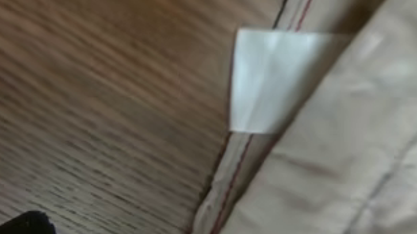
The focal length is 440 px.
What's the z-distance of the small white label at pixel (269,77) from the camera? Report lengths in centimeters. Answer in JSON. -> {"value_cm": 15.7}
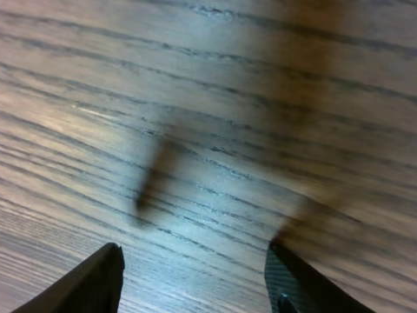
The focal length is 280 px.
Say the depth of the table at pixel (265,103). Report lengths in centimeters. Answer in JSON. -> {"value_cm": 7.3}
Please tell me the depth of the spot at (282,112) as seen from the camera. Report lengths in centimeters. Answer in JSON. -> {"value_cm": 7.3}
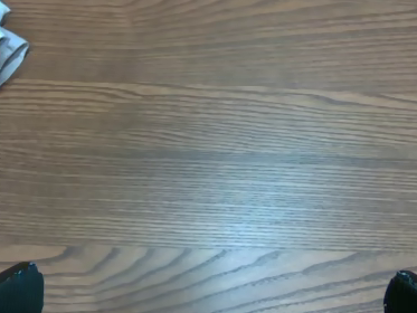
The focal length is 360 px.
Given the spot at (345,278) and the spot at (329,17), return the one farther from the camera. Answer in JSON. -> {"value": "spot at (329,17)"}
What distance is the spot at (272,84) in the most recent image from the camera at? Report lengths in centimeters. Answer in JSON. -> {"value_cm": 37.5}
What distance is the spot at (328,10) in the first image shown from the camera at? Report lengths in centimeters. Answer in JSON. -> {"value_cm": 15.1}
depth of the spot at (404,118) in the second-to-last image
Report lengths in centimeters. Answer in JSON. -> {"value_cm": 6.9}
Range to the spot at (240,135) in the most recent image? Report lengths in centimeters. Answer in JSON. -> {"value_cm": 35.4}
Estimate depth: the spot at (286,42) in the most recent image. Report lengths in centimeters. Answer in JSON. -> {"value_cm": 39.5}
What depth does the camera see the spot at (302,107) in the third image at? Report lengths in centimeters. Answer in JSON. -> {"value_cm": 36.8}
